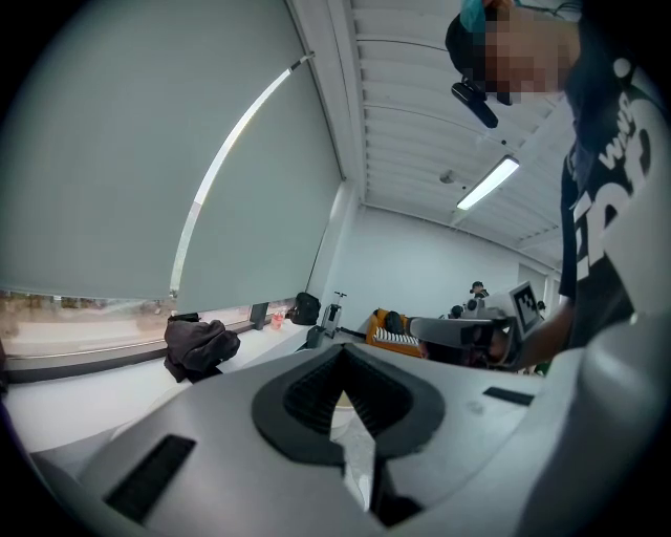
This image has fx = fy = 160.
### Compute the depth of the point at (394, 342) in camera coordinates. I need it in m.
About 2.27 m.

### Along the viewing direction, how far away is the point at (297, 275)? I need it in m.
About 1.75 m.

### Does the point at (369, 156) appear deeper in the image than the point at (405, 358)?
Yes.

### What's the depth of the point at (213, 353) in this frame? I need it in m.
About 0.57 m.

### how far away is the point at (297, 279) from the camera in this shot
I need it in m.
About 1.78 m.

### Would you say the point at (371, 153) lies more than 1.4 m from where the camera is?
Yes.

